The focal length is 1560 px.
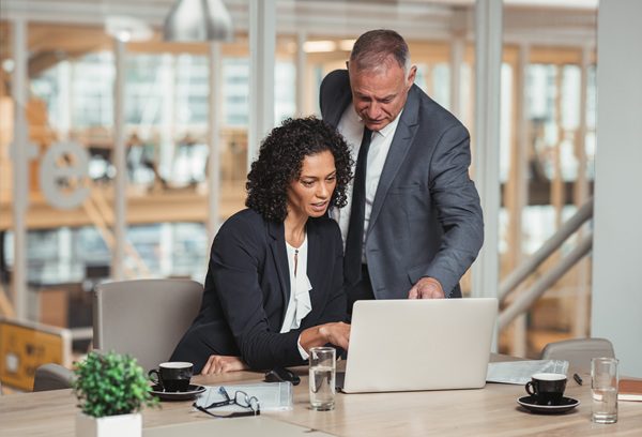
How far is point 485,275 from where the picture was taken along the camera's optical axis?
715cm

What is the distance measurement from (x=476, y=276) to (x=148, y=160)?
96.5 inches

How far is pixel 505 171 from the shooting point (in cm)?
944

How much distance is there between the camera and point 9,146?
8.36 meters

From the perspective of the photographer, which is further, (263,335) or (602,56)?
(602,56)

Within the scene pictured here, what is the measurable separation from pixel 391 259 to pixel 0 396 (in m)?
1.47

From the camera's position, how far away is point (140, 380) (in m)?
2.71

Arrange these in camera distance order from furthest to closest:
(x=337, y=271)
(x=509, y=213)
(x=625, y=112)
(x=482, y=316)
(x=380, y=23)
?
1. (x=509, y=213)
2. (x=380, y=23)
3. (x=625, y=112)
4. (x=337, y=271)
5. (x=482, y=316)

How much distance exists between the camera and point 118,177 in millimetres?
8727

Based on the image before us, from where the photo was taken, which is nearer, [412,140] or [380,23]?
[412,140]

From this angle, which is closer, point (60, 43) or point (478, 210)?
point (478, 210)

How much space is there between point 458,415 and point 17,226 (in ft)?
17.8

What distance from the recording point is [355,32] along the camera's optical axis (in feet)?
25.6

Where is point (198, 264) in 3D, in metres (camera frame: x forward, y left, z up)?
(8.97, 0.71, -0.26)

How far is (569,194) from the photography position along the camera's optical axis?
9.93 metres

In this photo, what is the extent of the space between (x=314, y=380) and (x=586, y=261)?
6.32 meters

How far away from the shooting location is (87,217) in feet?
28.4

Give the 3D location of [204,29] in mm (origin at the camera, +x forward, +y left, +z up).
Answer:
(8164, 608, 989)

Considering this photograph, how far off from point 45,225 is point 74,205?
19 cm

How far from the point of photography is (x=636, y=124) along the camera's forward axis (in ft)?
20.7

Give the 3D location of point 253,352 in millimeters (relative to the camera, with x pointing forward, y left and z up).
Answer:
(4010, 175, -346)

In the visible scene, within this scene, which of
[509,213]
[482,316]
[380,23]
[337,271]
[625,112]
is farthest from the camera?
[509,213]

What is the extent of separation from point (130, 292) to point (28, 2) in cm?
388
